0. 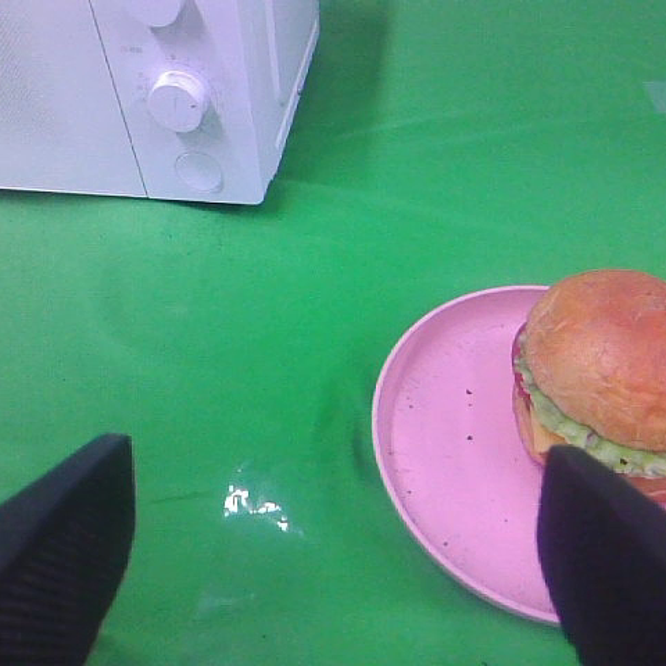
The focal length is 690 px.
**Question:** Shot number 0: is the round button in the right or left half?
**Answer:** left

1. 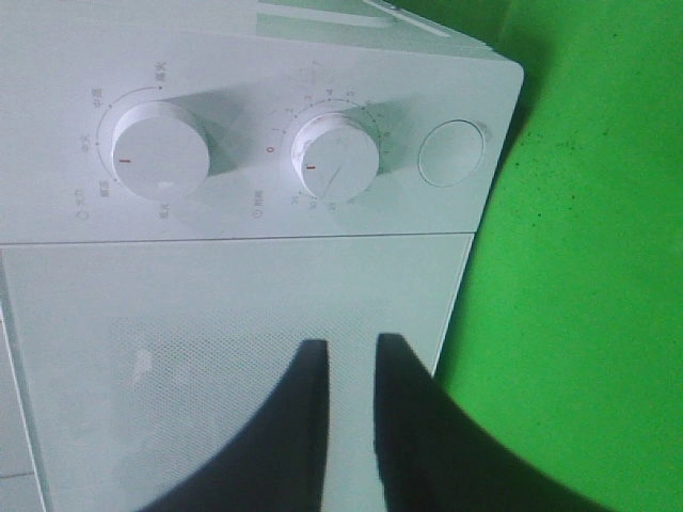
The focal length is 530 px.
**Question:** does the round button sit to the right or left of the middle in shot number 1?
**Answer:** right

